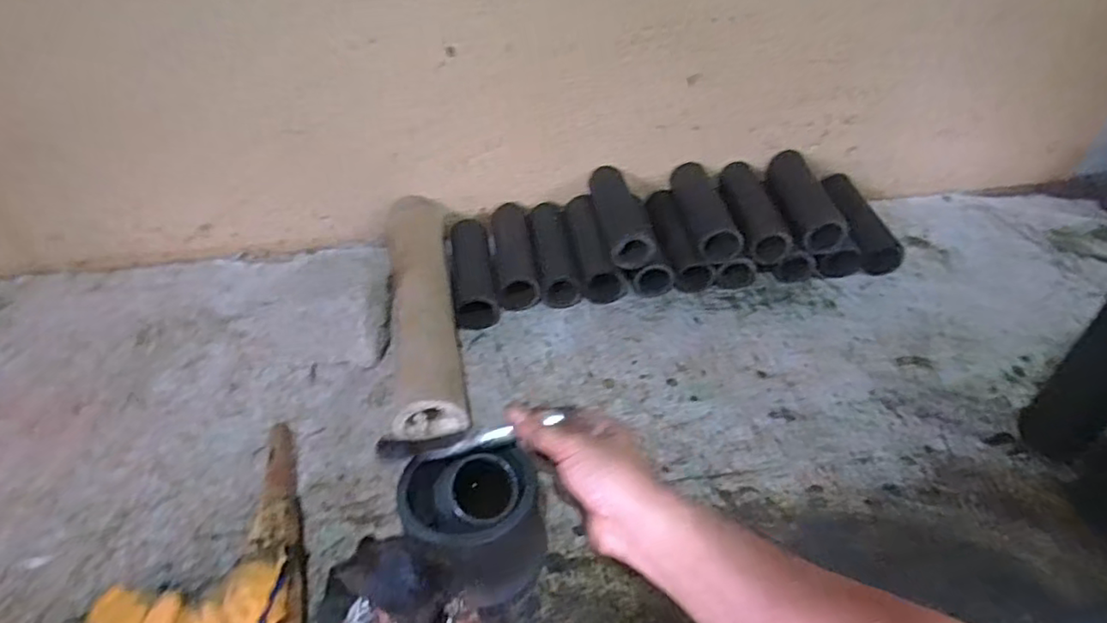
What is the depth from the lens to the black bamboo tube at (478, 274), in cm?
79.4
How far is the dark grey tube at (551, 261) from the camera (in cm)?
83.5
